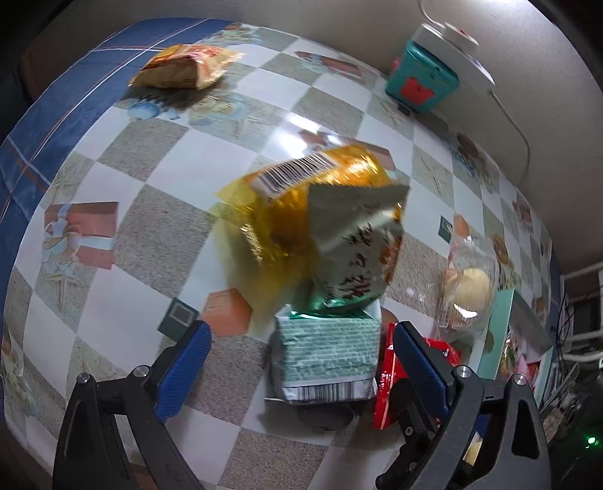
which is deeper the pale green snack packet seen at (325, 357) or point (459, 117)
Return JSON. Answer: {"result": "point (459, 117)"}
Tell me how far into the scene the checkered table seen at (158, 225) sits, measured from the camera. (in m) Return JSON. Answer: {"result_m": 0.132}
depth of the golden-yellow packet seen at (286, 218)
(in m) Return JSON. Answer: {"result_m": 0.120}
